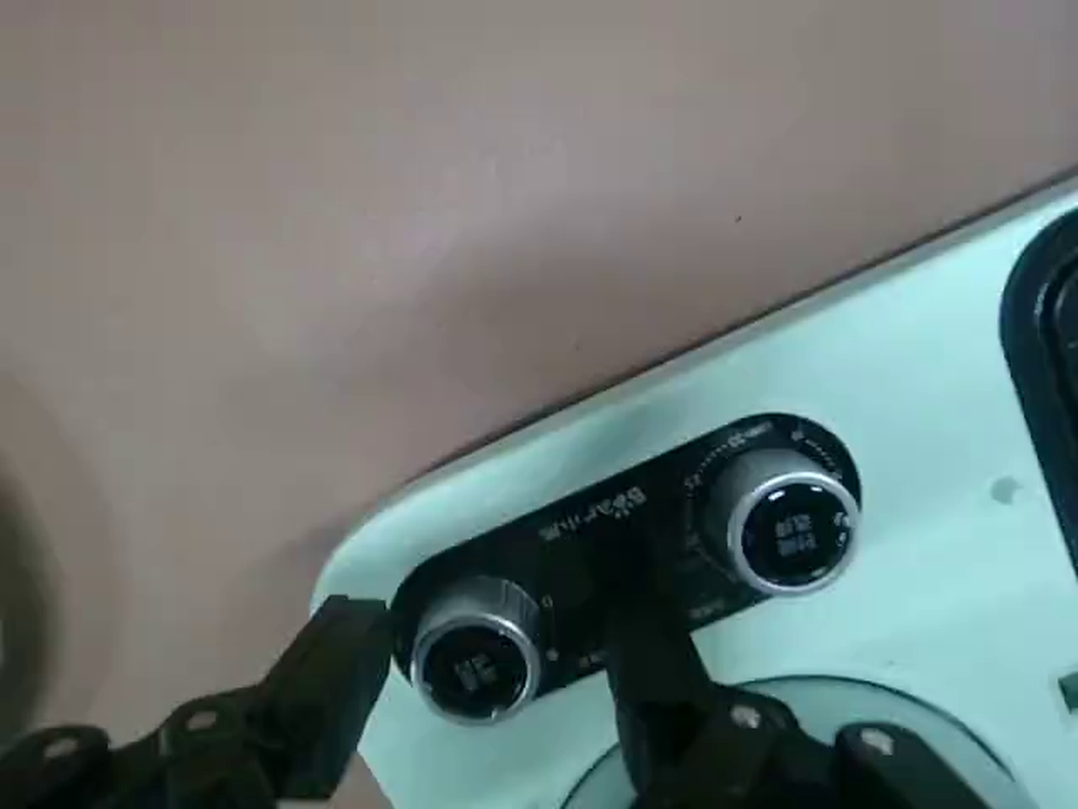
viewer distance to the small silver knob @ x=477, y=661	6.4 inches
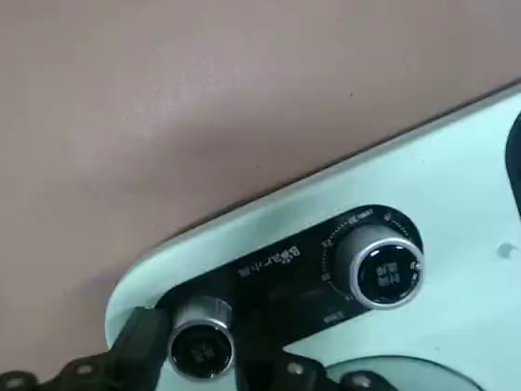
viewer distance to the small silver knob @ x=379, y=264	5.8 inches
